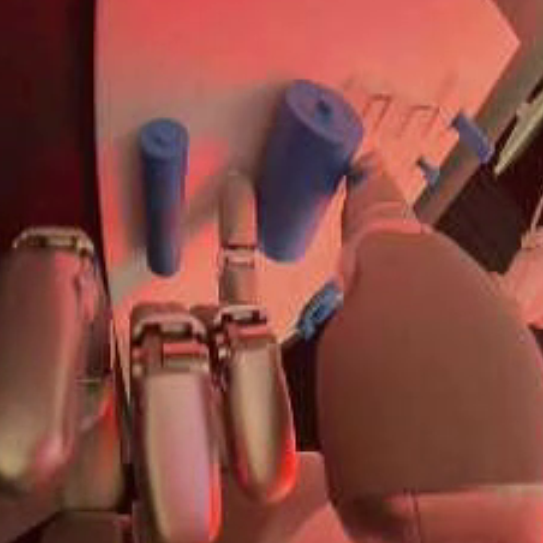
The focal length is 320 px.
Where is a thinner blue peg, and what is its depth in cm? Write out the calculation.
Pixel: (162, 193)
Edge pixels: (163, 118), (163, 275)
Apparent size = 275 - 118 = 157 px
Physical size ~ 4.8 cm
Depth = focal length * physical size / apparent size = 320 * 4.8 / 157 = 9.8 cm
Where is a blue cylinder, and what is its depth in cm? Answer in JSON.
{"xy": [306, 166], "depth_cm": 11.6}
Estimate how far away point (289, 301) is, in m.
0.301
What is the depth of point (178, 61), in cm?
8.1
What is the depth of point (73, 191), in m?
0.086
